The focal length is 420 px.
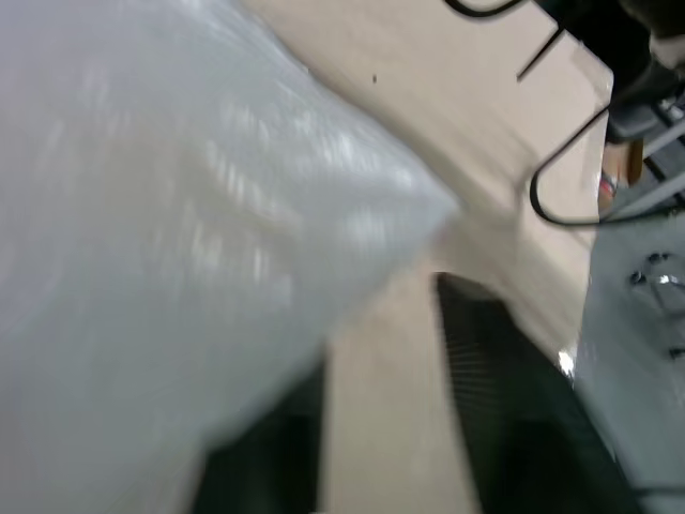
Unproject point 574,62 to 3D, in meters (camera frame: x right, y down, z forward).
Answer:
(0.261, -0.218, 0.466)

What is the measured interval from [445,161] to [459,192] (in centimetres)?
2.3

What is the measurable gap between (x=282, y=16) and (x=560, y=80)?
11.93 inches

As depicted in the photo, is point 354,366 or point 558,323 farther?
point 558,323

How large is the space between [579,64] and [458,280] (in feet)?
1.653

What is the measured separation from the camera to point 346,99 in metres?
0.246

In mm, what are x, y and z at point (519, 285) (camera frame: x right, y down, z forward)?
(100, 16, 236)

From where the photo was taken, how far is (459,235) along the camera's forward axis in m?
0.232

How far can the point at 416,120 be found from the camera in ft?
0.881

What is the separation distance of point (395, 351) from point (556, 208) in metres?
0.187

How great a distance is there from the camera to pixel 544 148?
0.328 meters

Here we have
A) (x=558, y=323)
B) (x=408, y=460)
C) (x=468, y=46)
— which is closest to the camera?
(x=408, y=460)

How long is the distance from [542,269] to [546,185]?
3.18 inches

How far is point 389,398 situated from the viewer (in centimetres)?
16.7

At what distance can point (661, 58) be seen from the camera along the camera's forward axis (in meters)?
0.199

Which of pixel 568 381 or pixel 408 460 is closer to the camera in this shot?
pixel 568 381

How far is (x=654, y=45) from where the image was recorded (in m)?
0.197

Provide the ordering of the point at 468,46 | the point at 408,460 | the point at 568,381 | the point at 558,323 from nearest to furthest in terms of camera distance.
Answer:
1. the point at 568,381
2. the point at 408,460
3. the point at 558,323
4. the point at 468,46

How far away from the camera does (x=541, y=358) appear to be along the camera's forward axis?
0.068 m

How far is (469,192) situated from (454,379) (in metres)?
0.195

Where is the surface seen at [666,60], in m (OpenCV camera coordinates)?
(0.155, -0.094, 0.198)

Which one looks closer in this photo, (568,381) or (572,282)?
(568,381)

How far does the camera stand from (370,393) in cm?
16.4
